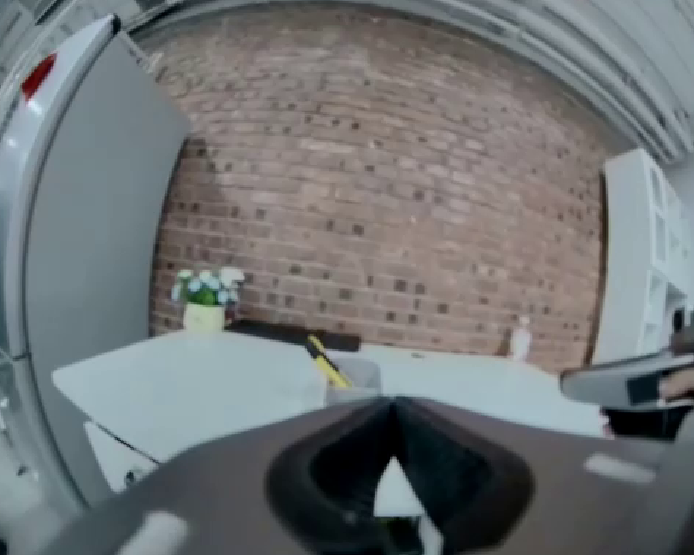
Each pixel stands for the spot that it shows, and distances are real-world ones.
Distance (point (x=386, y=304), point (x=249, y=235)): 21.4 inches
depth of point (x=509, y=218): 29.1 inches
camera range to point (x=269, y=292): 30.3 inches
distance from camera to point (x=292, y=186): 30.3 inches
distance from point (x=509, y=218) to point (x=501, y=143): 13.9 inches
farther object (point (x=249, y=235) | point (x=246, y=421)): point (x=249, y=235)
